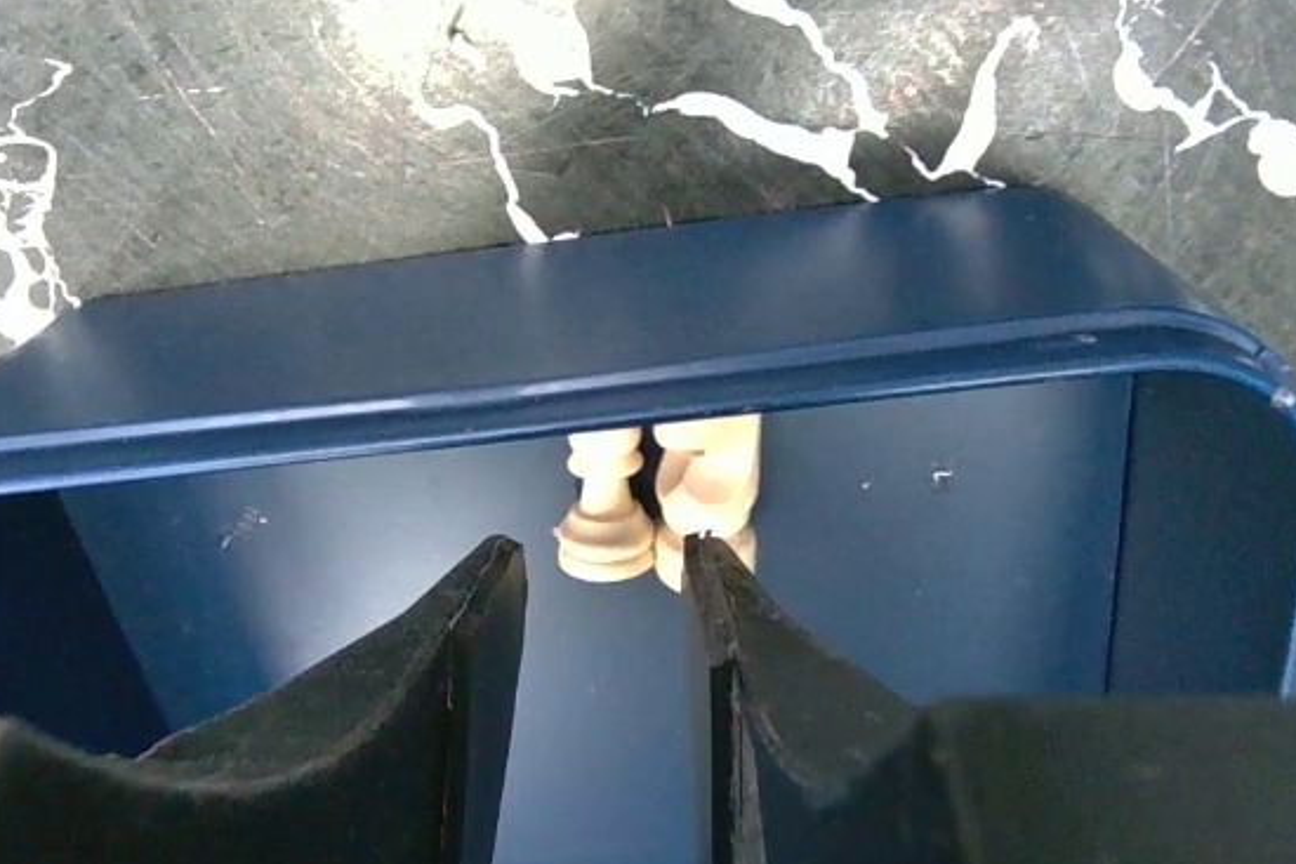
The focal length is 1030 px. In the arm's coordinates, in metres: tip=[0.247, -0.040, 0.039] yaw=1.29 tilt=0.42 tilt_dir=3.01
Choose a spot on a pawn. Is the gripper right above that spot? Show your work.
Pawn: at (602, 533)
Where the gripper would land: (604, 508)
Gap right in the image ≈ -0.001 m
Gap up in the image ≈ -0.003 m
Image right, in the arm's axes = (cos(yaw), sin(yaw)) = (cos(1.29), sin(1.29)) = (0.277, 0.961)
Image up, in the arm's axes = (-sin(yaw), cos(yaw)) = (-0.961, 0.277)
Move = gap right × image right + gap up × image up = -0.001 × (0.277, 0.961) + (-0.003) × (-0.961, 0.277) = (0.003, -0.002) m
Goal = tip + move = (0.247, -0.040) + (0.003, -0.002) = (0.250, -0.042) m
Distance to move = √(0.003² + (-0.002)²) = 0.004 m
Lined up (within 0.02 m)? 0.004 < 0.02, so yes
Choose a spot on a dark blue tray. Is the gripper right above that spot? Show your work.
Dark blue tray: at (248, 523)
Where the gripper would land: (604, 508)
Gap right in the image ≈ -0.065 m
Gap up in the image ≈ -0.012 m
Image right, in the arm's axes = (cos(yaw), sin(yaw)) = (cos(1.29), sin(1.29)) = (0.277, 0.961)
Image up, in the arm's axes = (-sin(yaw), cos(yaw)) = (-0.961, 0.277)
Move = gap right × image right + gap up × image up = -0.065 × (0.277, 0.961) + (-0.012) × (-0.961, 0.277) = (-0.006, -0.066) m
Goal = tip + move = (0.247, -0.040) + (-0.006, -0.066) = (0.241, -0.106) m
Distance to move = √((-0.006)² + (-0.066)²) = 0.066 m
Lined up (within 0.02 m)? 0.066 ≥ 0.02, so no
